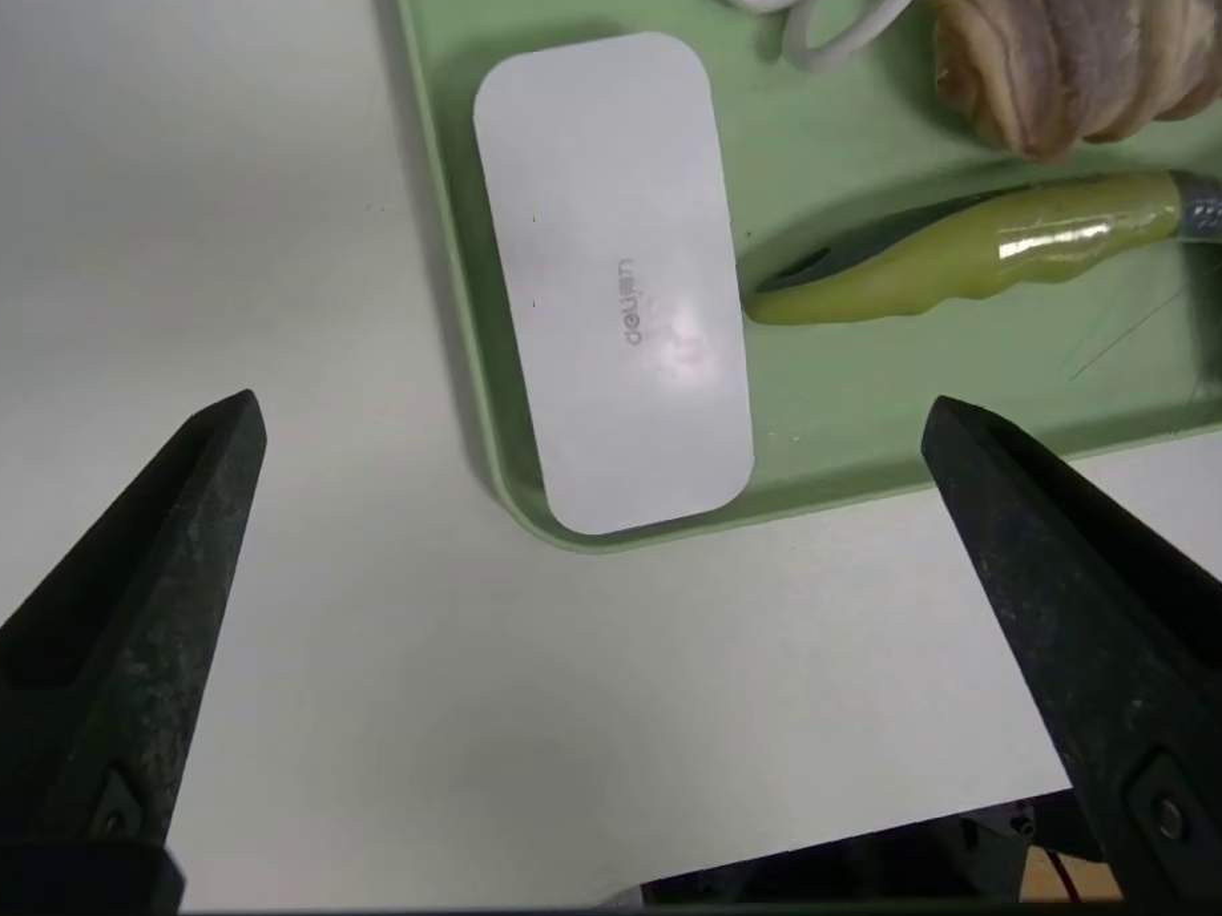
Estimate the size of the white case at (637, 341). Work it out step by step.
Actual span ≈ 12.8 cm
Endpoints: (580, 44), (671, 518)
Apparent span = √((671 - 580)² + (518 - 44)²) = 483 px
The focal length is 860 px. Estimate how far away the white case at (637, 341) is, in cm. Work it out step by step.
Distance from the camera = focal length · actual span / apparent span = 860 · 12.8 / 483 = 22.8 cm
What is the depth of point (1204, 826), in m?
0.072
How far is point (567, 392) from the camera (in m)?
0.230
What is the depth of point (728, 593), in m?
0.286
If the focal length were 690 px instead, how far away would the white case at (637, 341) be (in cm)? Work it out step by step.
Distance from the camera = focal length · actual span / apparent span = 690 · 12.8 / 483 = 18.3 cm
